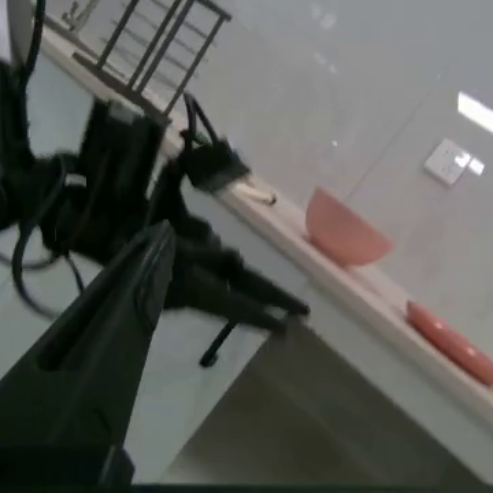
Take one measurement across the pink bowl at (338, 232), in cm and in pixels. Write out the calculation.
Physical size ≈ 12.3 cm
Endpoints: (307, 209), (375, 260)
Size in pixels = √((375 - 307)² + (260 - 209)²) = 85 px
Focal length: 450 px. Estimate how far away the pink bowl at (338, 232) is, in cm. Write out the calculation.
Distance = focal length × physical size / size in pixels = 450 × 12.3 / 85 = 65.1 cm
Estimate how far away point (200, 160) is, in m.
0.313
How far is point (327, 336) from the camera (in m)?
0.523
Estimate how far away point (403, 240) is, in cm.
109.6
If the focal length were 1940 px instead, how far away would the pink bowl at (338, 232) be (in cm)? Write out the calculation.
Distance = focal length × physical size / size in pixels = 1940 × 12.3 / 85 = 280.7 cm
